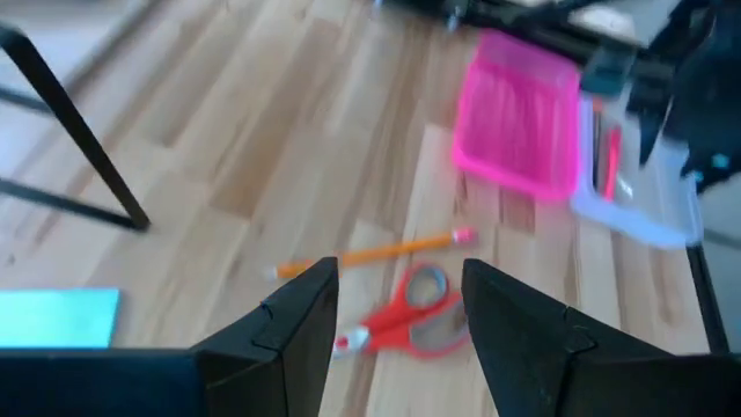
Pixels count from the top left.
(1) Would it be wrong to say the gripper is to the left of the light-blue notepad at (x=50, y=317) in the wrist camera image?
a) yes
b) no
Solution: a)
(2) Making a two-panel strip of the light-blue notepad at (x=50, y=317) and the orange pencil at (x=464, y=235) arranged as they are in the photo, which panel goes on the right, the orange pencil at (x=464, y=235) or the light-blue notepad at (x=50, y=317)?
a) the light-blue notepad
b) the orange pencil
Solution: b)
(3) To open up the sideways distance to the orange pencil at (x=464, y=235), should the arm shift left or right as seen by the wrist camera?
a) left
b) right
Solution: a)
